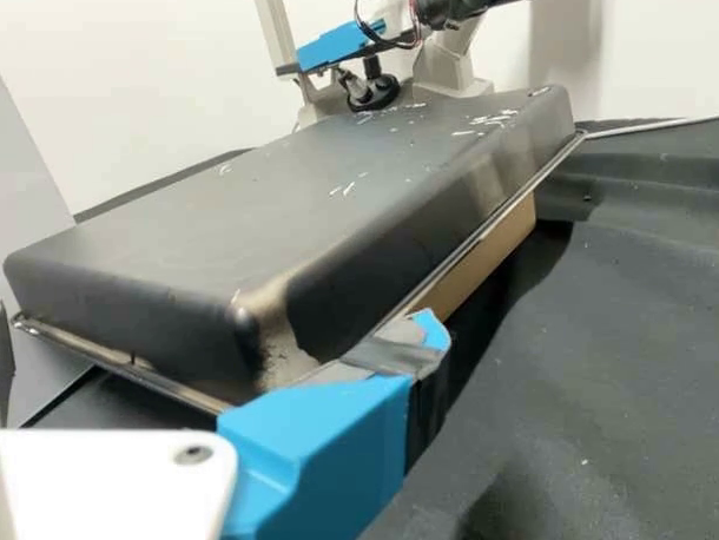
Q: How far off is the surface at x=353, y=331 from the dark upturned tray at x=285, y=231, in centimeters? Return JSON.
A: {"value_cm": 6.3}
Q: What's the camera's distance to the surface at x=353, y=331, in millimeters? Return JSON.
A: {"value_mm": 234}
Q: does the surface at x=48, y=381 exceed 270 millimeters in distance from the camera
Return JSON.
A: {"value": true}
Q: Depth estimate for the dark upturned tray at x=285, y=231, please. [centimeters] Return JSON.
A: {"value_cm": 26.0}
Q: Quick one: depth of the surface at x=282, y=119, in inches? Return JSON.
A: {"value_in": 46.2}
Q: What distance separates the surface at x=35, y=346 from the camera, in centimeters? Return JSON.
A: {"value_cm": 39.2}
